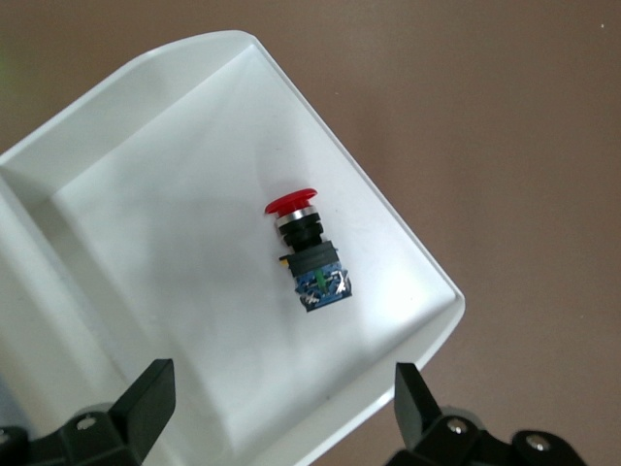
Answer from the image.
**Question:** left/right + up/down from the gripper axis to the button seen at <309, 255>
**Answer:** Right: 9 mm, up: 36 mm.

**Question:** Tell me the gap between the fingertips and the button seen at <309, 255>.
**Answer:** About 97 mm.

